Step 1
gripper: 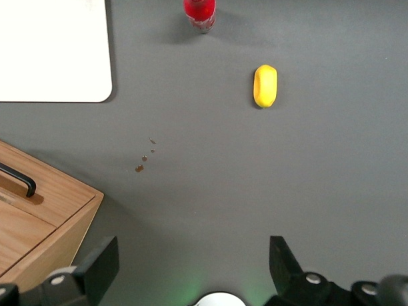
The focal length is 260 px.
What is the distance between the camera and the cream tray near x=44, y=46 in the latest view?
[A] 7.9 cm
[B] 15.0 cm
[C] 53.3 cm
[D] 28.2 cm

C

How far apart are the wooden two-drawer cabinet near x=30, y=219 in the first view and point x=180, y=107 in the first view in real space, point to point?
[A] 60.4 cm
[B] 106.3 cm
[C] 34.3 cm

C

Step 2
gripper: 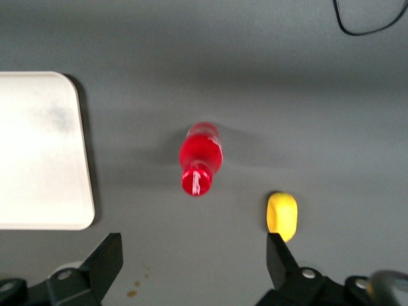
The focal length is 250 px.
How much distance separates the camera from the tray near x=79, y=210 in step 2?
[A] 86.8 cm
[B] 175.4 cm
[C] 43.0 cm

C

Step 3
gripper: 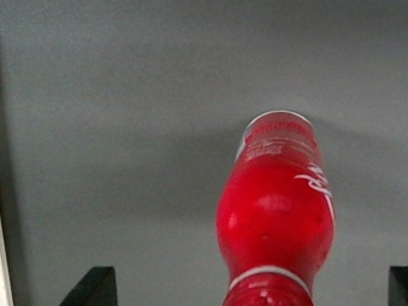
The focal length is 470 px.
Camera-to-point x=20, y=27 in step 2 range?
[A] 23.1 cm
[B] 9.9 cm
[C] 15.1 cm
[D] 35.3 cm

D

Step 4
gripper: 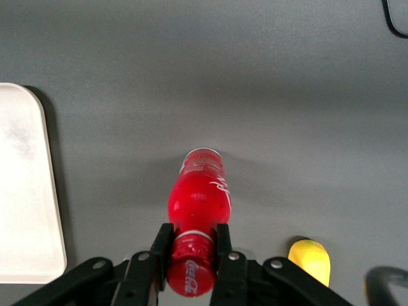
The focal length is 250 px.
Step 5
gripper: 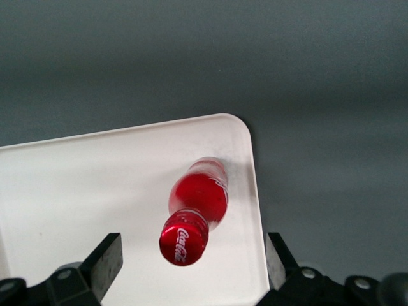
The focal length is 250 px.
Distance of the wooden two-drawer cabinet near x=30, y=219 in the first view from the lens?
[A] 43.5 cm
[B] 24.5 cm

A

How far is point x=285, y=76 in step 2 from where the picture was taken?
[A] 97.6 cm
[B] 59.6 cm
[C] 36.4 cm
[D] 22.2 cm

C

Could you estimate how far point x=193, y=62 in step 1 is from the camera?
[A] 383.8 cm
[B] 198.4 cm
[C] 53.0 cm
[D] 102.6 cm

C

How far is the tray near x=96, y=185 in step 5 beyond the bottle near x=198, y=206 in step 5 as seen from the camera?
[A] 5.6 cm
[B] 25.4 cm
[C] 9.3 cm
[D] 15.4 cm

D

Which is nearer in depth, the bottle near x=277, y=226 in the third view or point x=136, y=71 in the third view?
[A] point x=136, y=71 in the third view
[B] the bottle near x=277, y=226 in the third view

B

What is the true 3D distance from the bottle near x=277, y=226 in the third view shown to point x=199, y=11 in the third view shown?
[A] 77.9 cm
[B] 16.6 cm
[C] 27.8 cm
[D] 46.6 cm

B

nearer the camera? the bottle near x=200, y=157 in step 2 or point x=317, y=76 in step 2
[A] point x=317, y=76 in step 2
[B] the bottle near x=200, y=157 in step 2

B

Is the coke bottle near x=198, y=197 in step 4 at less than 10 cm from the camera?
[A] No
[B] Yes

A

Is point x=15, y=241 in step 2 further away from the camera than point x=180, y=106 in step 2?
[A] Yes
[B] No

A

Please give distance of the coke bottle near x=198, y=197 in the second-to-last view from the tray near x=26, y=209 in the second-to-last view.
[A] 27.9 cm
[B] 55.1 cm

A

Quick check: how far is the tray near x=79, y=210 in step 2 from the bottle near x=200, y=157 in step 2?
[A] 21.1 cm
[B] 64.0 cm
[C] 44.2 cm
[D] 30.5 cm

D

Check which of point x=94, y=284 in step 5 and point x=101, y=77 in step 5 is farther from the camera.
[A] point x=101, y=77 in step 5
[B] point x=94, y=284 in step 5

A

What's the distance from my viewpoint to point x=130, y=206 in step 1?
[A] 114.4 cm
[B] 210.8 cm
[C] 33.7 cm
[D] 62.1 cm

D

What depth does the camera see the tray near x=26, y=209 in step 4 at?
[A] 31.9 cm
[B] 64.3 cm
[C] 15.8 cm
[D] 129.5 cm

A

